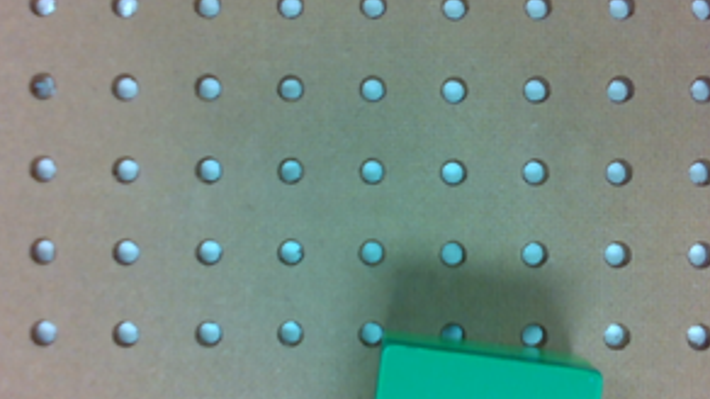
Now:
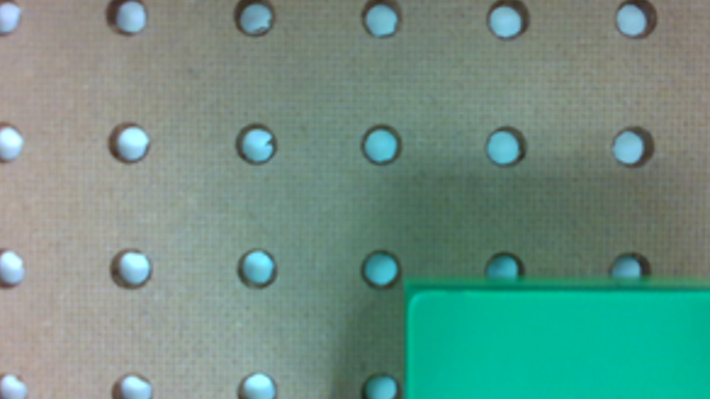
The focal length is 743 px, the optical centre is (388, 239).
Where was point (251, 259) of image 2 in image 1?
[286, 326]
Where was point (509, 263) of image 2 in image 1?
[456, 329]
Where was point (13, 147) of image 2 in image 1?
[132, 253]
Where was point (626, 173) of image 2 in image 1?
[530, 272]
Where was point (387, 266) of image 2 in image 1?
[375, 331]
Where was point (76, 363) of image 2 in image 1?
[171, 396]
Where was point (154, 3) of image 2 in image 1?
[226, 163]
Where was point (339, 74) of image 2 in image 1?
[344, 207]
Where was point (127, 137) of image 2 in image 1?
[207, 248]
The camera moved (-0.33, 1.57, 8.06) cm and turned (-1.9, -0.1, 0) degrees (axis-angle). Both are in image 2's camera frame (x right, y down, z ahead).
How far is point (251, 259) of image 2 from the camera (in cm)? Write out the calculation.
In image 1: (286, 326)
Lens distortion: small
Corrected for the turn = (286, 326) rotated by (1.9, 0.1, 0) degrees = (288, 301)
Parallax in y = 301 - 259 = 42 px
Pixels from centre = 301 - 239 = 62 px
Depth = (focal length × move down - pixels from centre × move ahead) / parallax = (743 × 1.57 - 62 × 8.06) / 42 = (1166.51 - 499.72) / 42 = 666.79 / 42 = 15.9 cm
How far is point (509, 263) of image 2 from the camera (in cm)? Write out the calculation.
In image 1: (456, 329)
Lens distortion: small
Corrected for the turn = (456, 329) rotated by (1.9, 0.1, 0) degrees = (457, 304)
Parallax in x = 457 - 509 = -52 px
Pixels from centre = 457 - 388 = 69 px
Depth = (focal length × move right - pixels from centre × move ahead) / parallax = (743 × (-0.33) - 69 × 8.06) / (-52) = (-245.19 - 556.14) / (-52) = -801.33 / (-52) = 15.4 cm
